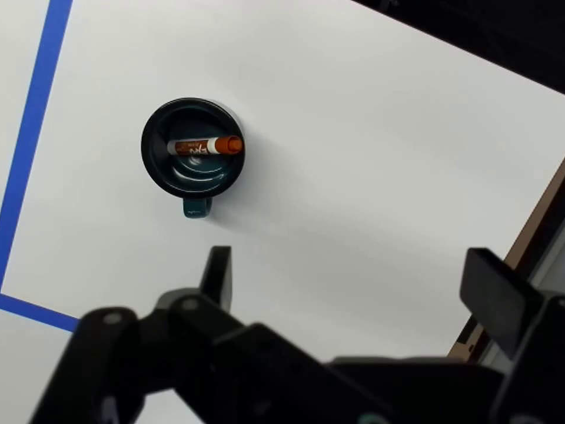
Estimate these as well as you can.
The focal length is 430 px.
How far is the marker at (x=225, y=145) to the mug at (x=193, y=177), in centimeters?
9.7 centimeters

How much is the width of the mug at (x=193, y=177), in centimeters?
10.5 centimeters

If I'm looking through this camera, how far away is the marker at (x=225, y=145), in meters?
0.416 meters

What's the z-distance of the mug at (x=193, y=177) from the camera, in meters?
0.499 meters

